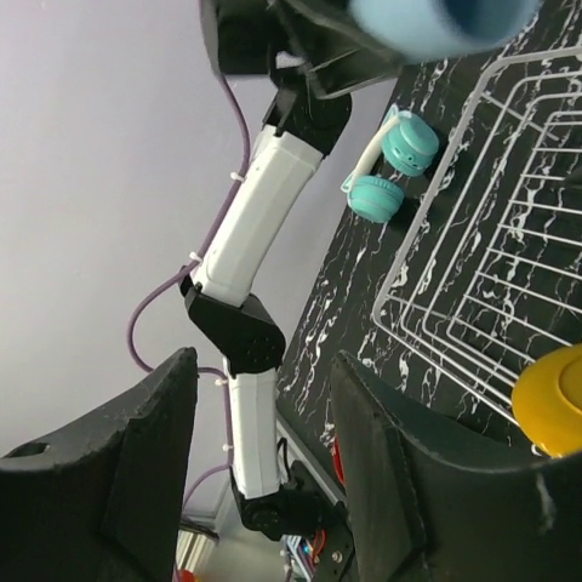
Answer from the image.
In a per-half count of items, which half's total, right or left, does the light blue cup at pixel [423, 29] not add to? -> Left
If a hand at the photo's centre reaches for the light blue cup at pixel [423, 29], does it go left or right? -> Right
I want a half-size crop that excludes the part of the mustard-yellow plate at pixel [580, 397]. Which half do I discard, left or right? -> Right
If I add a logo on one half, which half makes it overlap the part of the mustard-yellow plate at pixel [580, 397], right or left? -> Right
